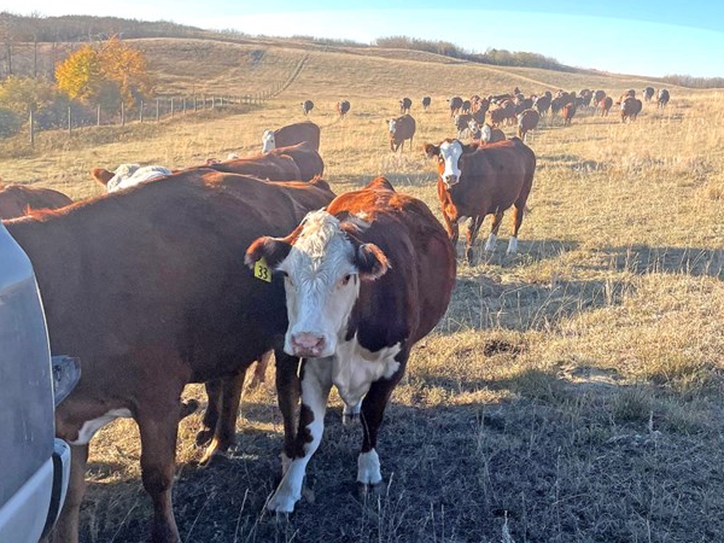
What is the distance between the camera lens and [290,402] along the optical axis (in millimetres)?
4698

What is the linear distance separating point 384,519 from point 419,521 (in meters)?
0.20

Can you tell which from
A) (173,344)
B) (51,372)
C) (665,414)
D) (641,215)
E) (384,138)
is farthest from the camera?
(384,138)

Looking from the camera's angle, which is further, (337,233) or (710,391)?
(710,391)

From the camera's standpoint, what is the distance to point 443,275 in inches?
219

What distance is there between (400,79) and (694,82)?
2624 cm

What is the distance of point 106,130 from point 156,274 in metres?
33.4

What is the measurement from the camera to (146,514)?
14.1 feet

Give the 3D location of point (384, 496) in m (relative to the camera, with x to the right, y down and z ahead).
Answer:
(0.14, 1.35, 4.34)

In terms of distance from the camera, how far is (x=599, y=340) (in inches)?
268

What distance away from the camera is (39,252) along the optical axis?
11.8ft

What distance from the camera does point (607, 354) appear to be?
6.47 metres

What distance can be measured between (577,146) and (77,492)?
21.0m

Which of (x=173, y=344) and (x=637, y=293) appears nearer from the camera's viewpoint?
(x=173, y=344)

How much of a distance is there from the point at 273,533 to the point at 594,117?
33.8 m

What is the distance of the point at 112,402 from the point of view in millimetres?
3662

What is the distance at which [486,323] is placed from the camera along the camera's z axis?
7.62 m

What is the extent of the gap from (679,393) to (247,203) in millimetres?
3597

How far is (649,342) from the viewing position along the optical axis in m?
6.53

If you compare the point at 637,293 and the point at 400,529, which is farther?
the point at 637,293

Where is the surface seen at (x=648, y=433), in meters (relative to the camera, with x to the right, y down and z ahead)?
(2.01, 1.14, 4.95)

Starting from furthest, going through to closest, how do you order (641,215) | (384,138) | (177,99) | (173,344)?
(177,99), (384,138), (641,215), (173,344)

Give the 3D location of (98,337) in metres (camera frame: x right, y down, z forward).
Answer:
(-1.25, 0.31, 3.57)
